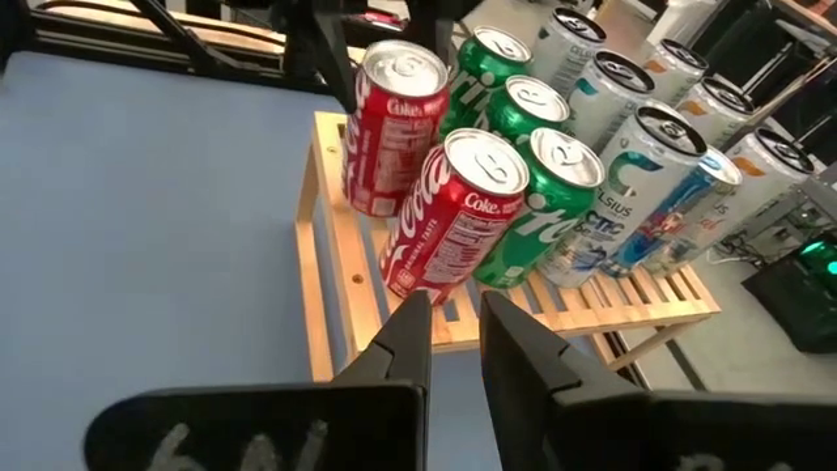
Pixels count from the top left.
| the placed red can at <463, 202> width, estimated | 60 mm. |
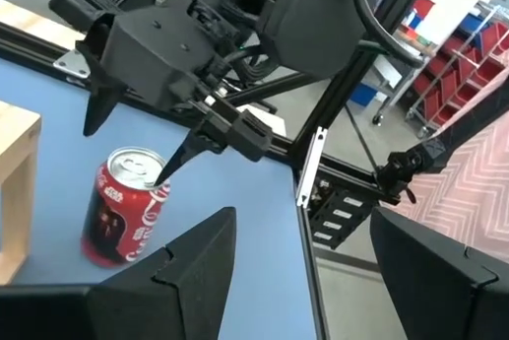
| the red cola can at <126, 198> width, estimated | 61 mm. |
